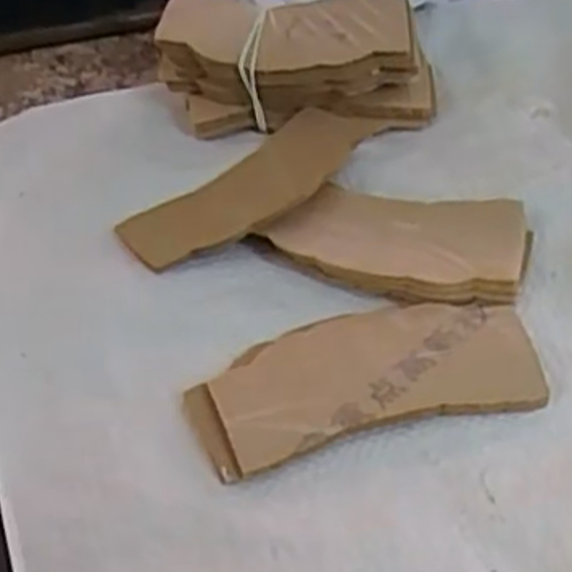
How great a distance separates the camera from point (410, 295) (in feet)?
1.245

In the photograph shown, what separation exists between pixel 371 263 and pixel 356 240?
0.050 ft

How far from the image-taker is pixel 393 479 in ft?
1.106

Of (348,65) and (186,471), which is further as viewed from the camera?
(348,65)

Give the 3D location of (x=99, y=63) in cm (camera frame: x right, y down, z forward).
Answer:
(-9.5, -11.3, 50.6)

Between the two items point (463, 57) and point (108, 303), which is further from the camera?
point (463, 57)

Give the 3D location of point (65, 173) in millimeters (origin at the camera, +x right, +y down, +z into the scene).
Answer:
(-98, -50, 444)

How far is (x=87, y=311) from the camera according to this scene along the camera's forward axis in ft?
1.278

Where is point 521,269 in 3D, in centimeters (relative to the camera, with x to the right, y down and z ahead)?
(8.9, -0.7, 38.4)

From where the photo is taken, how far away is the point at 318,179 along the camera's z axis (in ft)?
1.368

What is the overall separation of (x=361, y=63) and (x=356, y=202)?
0.069 metres

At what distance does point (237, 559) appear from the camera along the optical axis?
1.040ft

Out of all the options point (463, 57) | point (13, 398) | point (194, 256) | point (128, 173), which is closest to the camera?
point (13, 398)

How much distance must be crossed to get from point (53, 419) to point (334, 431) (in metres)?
0.098

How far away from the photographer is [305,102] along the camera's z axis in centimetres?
45.0

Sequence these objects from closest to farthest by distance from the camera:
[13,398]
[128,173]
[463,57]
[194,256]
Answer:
1. [13,398]
2. [194,256]
3. [128,173]
4. [463,57]

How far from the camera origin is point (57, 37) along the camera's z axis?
0.515 metres

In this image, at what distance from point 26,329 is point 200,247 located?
74 millimetres

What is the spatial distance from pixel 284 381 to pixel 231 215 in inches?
3.39

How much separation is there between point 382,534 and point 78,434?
0.109m

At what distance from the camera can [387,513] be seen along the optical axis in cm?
32.7

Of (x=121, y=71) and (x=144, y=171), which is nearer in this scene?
(x=144, y=171)

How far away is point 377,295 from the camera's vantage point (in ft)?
1.262
